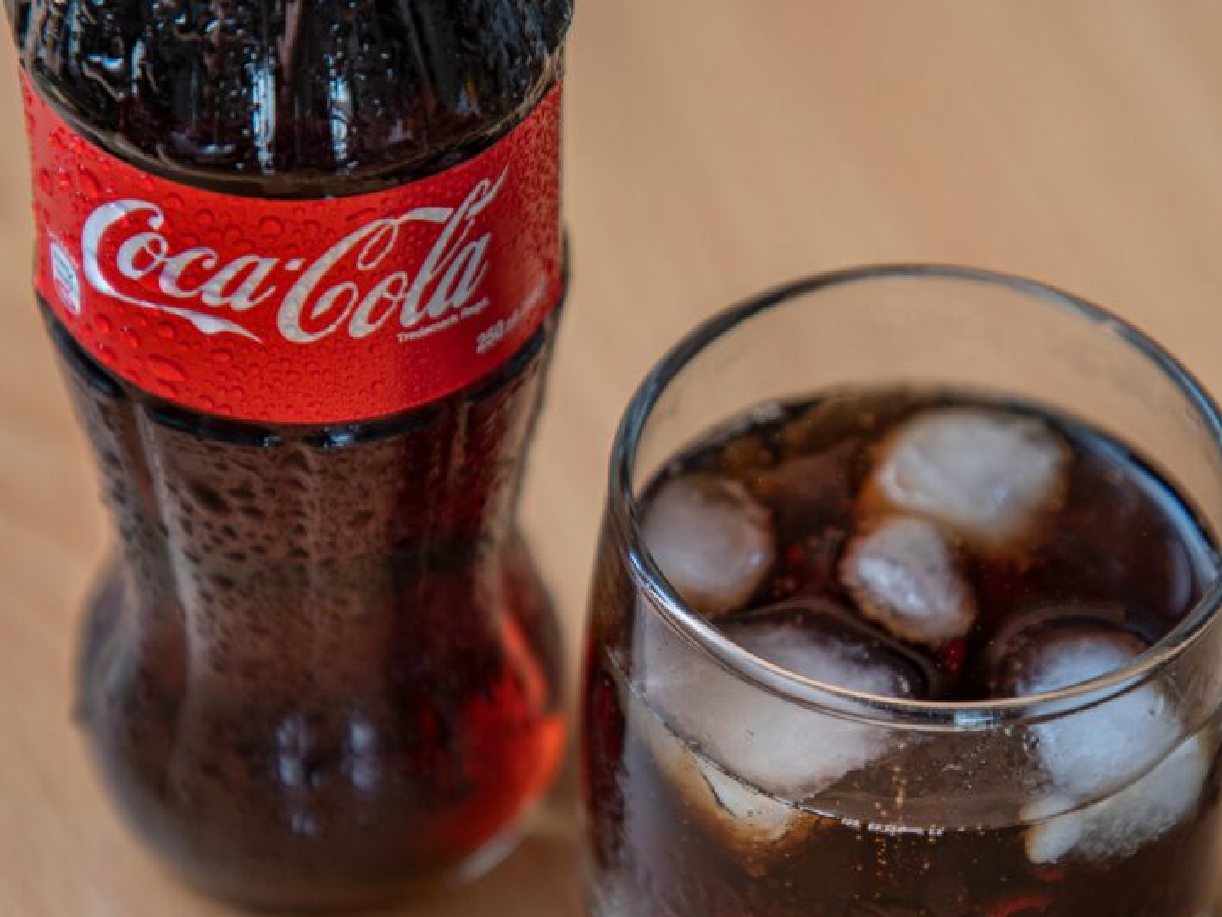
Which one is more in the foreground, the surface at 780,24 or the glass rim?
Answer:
The glass rim.
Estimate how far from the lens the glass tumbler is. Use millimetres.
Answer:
422mm.
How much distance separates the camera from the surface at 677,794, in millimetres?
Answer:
438mm.
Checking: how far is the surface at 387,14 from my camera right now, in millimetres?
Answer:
414mm.
